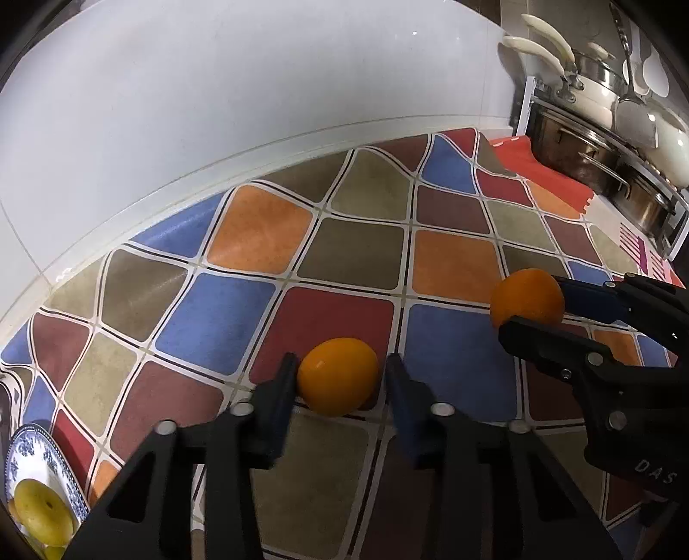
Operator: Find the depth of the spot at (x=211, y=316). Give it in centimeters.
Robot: Around 15.5 cm
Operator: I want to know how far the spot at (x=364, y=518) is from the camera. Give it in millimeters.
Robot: Around 82 mm
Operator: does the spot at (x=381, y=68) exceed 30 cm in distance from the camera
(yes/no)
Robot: No
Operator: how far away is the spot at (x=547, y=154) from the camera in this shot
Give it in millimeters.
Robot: Around 323 mm
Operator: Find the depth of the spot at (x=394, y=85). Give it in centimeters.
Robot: Around 21.4 cm
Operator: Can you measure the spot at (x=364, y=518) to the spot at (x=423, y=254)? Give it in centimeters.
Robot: Around 16.8 cm
